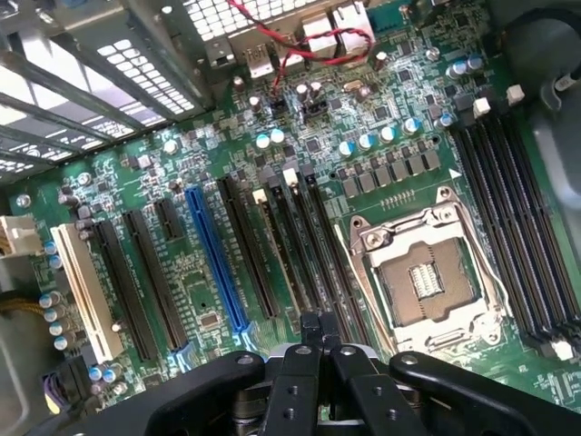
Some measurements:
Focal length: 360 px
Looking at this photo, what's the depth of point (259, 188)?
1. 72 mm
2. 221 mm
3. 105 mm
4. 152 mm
2
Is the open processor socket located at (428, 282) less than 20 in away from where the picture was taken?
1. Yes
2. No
1
